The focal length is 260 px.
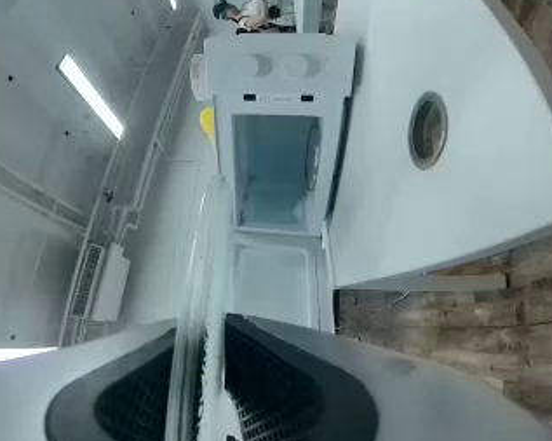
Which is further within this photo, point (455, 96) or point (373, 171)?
point (373, 171)

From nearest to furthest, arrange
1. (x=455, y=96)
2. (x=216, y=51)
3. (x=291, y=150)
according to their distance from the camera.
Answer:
(x=455, y=96), (x=216, y=51), (x=291, y=150)

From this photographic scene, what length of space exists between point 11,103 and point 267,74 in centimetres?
291.6

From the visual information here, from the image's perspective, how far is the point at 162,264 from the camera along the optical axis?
333.8 centimetres

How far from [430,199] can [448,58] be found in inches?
4.42

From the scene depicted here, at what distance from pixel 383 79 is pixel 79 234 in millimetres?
3565

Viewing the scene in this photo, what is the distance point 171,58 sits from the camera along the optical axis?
358.0cm

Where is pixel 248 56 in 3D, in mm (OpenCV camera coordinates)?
(-34, -250, 358)

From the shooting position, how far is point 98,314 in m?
2.67

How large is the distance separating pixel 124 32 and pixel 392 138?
446.1cm

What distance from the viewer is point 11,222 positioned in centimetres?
174.2

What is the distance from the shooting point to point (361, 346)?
0.09 m

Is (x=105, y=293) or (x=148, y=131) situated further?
(x=148, y=131)

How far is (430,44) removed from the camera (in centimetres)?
19.1

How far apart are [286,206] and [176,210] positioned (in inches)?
122.46

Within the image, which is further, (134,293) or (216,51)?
(134,293)

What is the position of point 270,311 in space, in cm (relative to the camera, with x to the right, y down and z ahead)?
(-0.6, 16.8, 48.3)

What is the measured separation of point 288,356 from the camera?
0.263 feet

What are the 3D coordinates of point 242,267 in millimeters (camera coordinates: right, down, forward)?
(-69, 102, 561)

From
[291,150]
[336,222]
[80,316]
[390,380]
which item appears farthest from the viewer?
[80,316]

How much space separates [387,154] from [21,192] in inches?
119.84

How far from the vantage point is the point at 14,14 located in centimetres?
129.2

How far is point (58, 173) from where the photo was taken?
2.35 meters
